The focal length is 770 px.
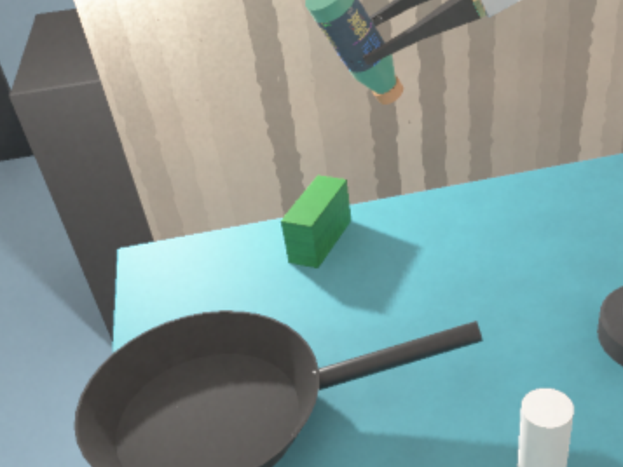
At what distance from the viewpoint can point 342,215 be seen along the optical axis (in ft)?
3.344

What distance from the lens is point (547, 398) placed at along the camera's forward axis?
2.111 ft

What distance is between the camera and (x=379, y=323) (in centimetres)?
87.6

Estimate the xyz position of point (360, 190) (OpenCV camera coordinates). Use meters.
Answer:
(0.095, -0.082, 1.485)

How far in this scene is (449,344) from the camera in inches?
29.30

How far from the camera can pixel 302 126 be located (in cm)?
139.1

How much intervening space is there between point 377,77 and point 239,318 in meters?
0.301

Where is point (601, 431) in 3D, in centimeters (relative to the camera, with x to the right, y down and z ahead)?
(28.0, 19.2, 70.7)

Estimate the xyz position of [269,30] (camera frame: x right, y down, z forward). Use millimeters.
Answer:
(-66, -329, 1287)

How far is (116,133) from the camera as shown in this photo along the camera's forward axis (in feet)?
6.021

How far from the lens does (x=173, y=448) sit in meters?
0.763

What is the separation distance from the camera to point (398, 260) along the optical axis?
0.966m

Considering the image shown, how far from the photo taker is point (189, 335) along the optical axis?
86.2cm
